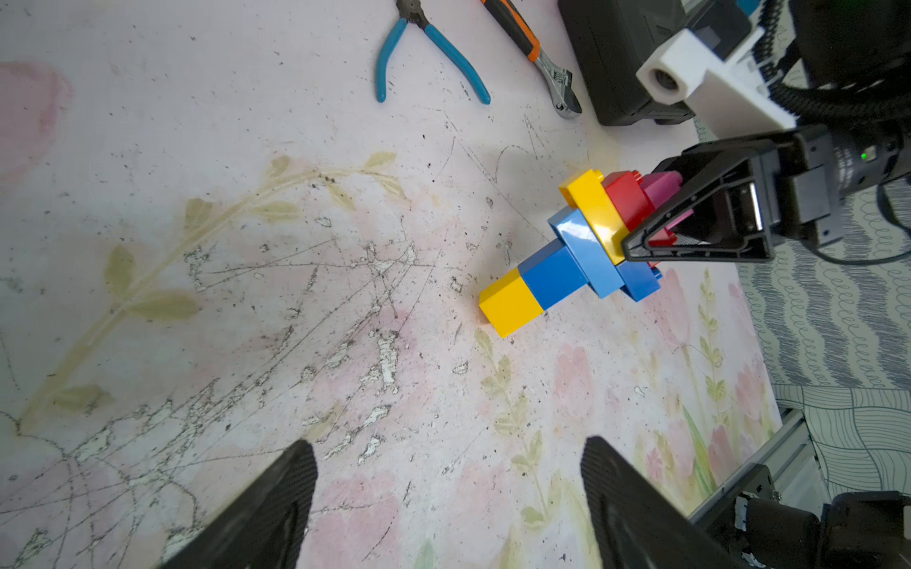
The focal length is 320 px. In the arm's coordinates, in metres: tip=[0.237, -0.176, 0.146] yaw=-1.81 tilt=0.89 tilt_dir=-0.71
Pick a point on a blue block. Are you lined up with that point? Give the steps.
Blue block: pixel (568, 266)
Spot straight below the gripper: (348, 417)
Offset right in the picture ≈ 0.129 m
Offset up in the picture ≈ 0.093 m
Picture right, in the arm's axes = (cos(yaw), sin(yaw)) = (cos(-1.81), sin(-1.81)) = (-0.237, -0.972)
Picture up, in the arm's axes = (-sin(yaw), cos(yaw)) = (0.972, -0.237)
Move = offset right × picture right + offset up × picture up = 0.129 × (-0.237, -0.972) + 0.093 × (0.972, -0.237) = (0.060, -0.147) m
Goal = tip + move = (0.237, -0.176) + (0.060, -0.147) = (0.297, -0.323) m
Length of the move = √(0.060² + (-0.147)²) = 0.159 m
Lined up (within 0.02 m)? 0.159 ≥ 0.02, so no
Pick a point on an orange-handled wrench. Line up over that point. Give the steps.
Orange-handled wrench: pixel (530, 46)
Spot straight below the gripper: (348, 417)
Offset right in the picture ≈ 0.168 m
Offset up in the picture ≈ 0.364 m
Picture right, in the arm's axes = (cos(yaw), sin(yaw)) = (cos(-1.81), sin(-1.81)) = (-0.237, -0.972)
Picture up, in the arm's axes = (-sin(yaw), cos(yaw)) = (0.972, -0.237)
Move = offset right × picture right + offset up × picture up = 0.168 × (-0.237, -0.972) + 0.364 × (0.972, -0.237) = (0.314, -0.250) m
Goal = tip + move = (0.237, -0.176) + (0.314, -0.250) = (0.551, -0.426) m
Length of the move = √(0.314² + (-0.250)²) = 0.401 m
Already lined up (within 0.02 m)? 0.401 ≥ 0.02, so no
